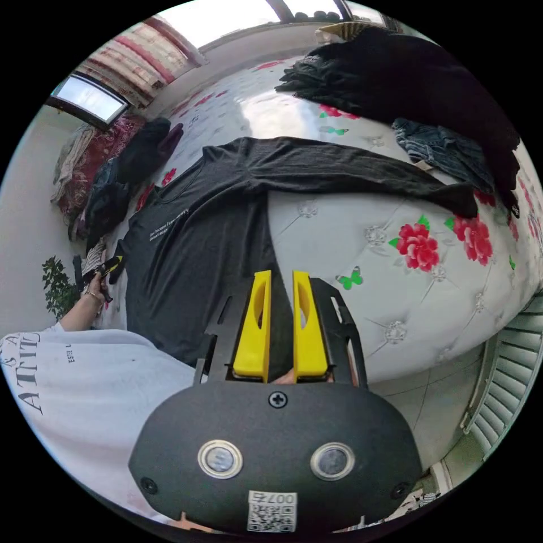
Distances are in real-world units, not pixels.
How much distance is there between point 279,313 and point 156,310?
1.389ft

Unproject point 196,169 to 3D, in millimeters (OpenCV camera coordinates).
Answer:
(-294, -419, 493)

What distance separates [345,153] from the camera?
12.40 inches

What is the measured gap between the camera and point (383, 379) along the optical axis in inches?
9.14

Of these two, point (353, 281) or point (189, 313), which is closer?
point (353, 281)

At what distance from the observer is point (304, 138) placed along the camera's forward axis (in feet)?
1.16

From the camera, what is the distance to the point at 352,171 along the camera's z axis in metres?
0.30

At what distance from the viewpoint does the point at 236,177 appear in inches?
15.72

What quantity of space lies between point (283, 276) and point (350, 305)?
147 mm

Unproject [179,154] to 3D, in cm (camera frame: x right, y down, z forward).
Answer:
(-48.2, -63.7, 58.9)

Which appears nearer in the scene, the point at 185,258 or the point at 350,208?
the point at 350,208

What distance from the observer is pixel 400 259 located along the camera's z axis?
25.8cm

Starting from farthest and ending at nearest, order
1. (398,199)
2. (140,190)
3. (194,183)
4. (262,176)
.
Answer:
(140,190)
(194,183)
(262,176)
(398,199)

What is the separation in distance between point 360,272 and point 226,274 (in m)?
0.29

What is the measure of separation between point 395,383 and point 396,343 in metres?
0.09

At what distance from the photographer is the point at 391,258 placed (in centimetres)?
26.5

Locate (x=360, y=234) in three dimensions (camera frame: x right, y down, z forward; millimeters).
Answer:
(181, -89, 292)

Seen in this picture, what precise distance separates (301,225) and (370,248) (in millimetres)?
152

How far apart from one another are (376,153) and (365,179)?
0.12 m

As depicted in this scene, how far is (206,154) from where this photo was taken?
47.2cm

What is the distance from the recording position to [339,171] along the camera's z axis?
311 millimetres

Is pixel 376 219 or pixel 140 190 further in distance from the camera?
pixel 140 190

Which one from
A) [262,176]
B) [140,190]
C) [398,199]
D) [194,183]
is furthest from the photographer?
[140,190]
